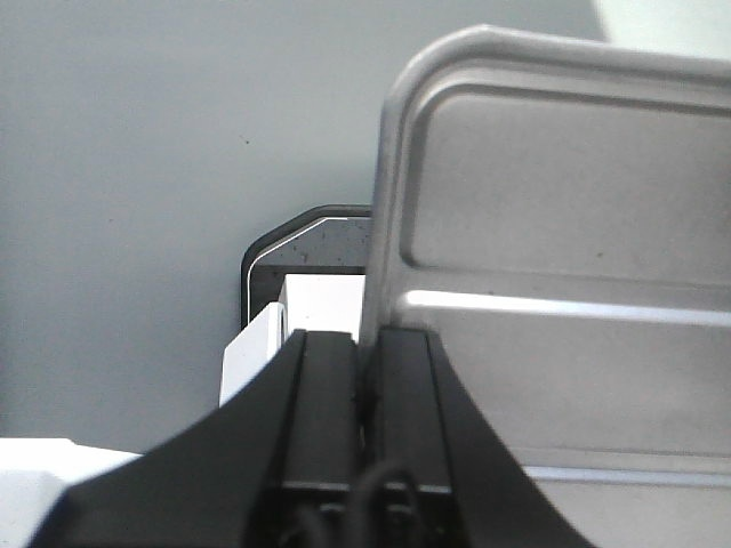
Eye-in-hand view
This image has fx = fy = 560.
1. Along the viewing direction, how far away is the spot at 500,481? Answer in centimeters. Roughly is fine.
7
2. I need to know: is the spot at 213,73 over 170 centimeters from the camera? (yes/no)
no
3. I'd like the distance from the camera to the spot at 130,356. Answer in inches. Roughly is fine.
38
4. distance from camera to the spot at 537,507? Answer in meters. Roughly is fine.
0.07
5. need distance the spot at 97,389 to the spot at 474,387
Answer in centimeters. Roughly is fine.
100
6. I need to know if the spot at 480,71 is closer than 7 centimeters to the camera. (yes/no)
no
